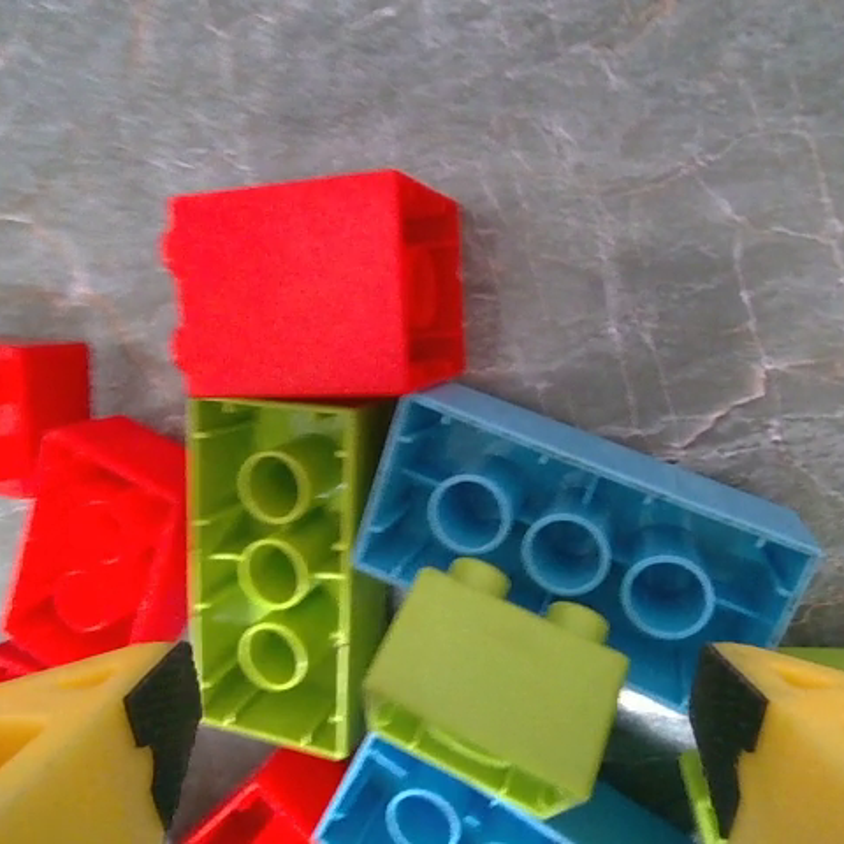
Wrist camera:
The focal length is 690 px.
- Trimming the image upward from its lower edge, which of the longer lime green brick located at x=275, y=572 or the red brick located at x=310, y=282 is the last to be trimmed off?
- The red brick
- If a curtain were drawn across the photo starting from the right edge, would the light blue brick located at x=575, y=545 be hidden before the centre is?
- Yes
- Someone told to hand over the right one of the longer lime green brick located at x=275, y=572 and the small lime green brick located at x=496, y=686, as seen in this photo, gives the longer lime green brick located at x=275, y=572. Was that wrong?
- Yes
- After turning this image a quarter turn counterclockwise, is the longer lime green brick located at x=275, y=572 below or above the light blue brick located at x=575, y=545?
- Below
- Would a gripper moving from the small lime green brick located at x=496, y=686 to the red brick located at x=310, y=282 need to go rightward in the frame?
- No
